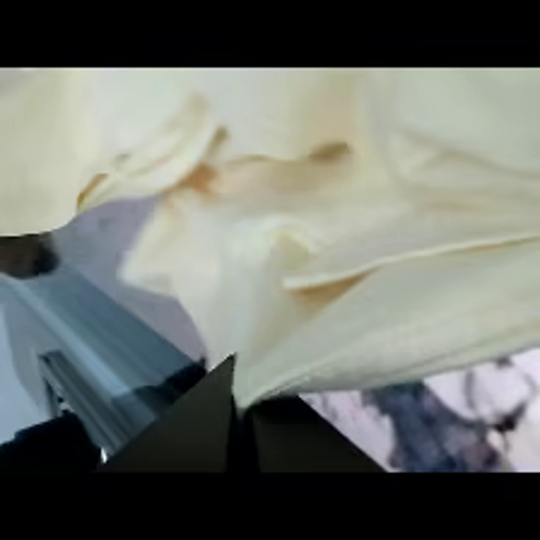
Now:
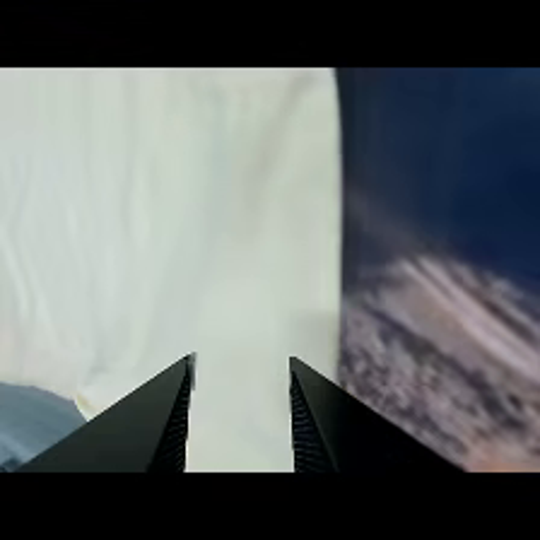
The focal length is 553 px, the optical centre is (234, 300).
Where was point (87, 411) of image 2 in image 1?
[261, 370]
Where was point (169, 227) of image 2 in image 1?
out of view
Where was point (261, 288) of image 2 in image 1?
out of view
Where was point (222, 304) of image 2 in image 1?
out of view
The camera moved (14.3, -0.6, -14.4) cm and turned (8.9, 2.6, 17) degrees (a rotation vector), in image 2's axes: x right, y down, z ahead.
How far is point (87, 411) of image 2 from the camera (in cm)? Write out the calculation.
In image 1: (261, 370)
Lens distortion: small
Corrected for the turn = (261, 370) rotated by (-8.9, -2.6, -17) degrees = (269, 451)
Shift in x = 269 - 87 = 182 px
Pixels from centre = 269 - 234 = 35 px
Depth = (focal length × move right - pixels from centre × move ahead) / shift = (553 × 14.3 - 35 × (-14.4)) / 182 = (7907.9 - (-504)) / 182 = 8411.9 / 182 = 46.2 cm
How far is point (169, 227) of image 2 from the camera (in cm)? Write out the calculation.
In image 1: out of view, so can't triangulate
Estimated depth ≈ 28.8 cm
